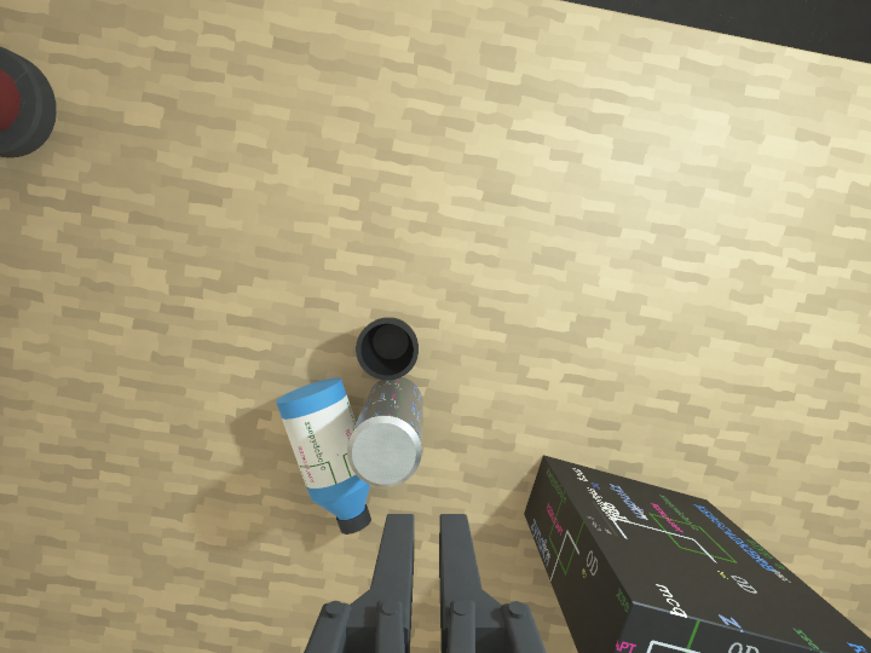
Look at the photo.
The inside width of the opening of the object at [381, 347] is 4cm.
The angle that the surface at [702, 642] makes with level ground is 0°.
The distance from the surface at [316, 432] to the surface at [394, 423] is 11cm.
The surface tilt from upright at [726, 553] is 0°.
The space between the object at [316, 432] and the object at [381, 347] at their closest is 3cm.
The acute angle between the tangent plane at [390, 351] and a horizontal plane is 1°.
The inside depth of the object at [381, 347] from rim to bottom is 4cm.
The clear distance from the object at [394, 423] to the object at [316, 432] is 1cm.
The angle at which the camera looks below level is 83°.
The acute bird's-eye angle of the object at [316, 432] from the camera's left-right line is 73°.
